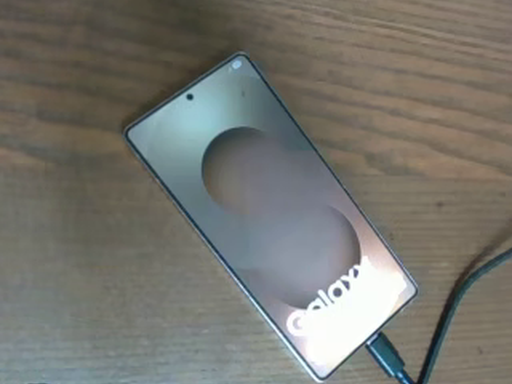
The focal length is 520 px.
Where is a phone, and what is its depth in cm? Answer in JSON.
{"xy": [221, 143], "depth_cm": 26.3}
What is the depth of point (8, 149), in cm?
23.9
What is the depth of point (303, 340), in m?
0.273
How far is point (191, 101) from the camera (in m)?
0.258
